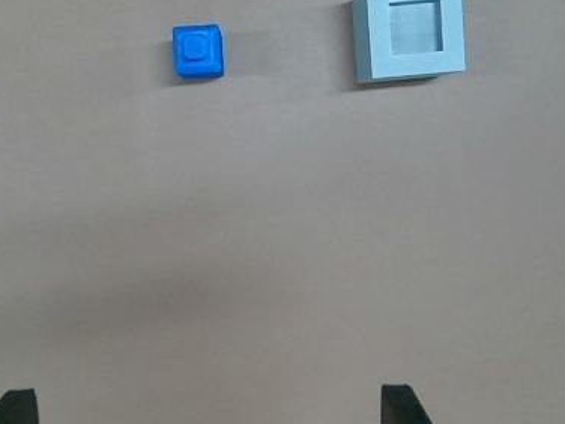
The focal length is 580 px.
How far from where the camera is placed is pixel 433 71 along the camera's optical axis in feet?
1.83

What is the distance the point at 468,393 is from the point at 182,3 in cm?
54.6

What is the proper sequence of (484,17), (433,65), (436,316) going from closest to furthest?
(433,65), (484,17), (436,316)

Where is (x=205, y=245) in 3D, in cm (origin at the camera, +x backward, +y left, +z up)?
(-65.0, 8.7, -3.8)

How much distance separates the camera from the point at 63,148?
0.63 meters

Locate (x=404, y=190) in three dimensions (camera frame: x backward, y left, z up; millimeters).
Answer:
(-653, -136, 25)

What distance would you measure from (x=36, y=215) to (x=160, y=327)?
18.7 centimetres

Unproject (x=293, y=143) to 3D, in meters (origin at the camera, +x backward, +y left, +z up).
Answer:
(-0.639, -0.012, 0.076)

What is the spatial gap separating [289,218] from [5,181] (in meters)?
0.32

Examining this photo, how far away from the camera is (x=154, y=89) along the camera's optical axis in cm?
62.2

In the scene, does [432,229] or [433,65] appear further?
[432,229]

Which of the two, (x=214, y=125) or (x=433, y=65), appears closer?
(x=433, y=65)

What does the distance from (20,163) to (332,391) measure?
439 mm

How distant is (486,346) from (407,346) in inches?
3.55

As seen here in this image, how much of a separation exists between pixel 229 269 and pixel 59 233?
0.20 meters

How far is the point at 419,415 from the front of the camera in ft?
0.40

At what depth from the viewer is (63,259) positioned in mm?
644

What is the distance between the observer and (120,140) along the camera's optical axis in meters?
0.63

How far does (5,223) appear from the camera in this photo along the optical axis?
635 millimetres

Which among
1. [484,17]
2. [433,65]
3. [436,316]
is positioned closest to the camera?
[433,65]

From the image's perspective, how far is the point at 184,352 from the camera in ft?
2.19

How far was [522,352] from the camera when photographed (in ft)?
2.25

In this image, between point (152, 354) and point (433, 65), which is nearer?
point (433, 65)
